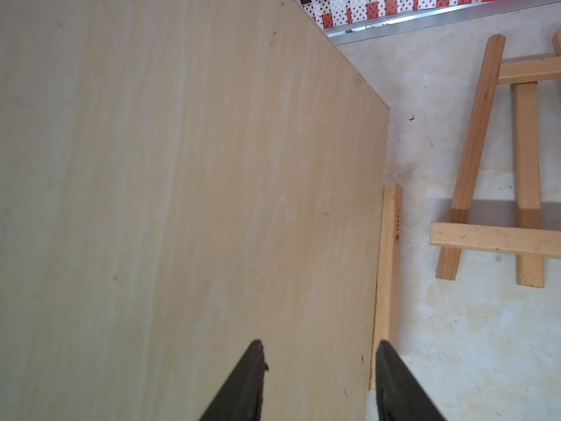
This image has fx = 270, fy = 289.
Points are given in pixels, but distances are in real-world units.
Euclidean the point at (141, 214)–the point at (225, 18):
4.7 inches
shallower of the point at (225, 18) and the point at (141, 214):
the point at (141, 214)
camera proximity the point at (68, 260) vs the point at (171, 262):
the point at (68, 260)
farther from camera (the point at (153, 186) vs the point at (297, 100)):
the point at (297, 100)
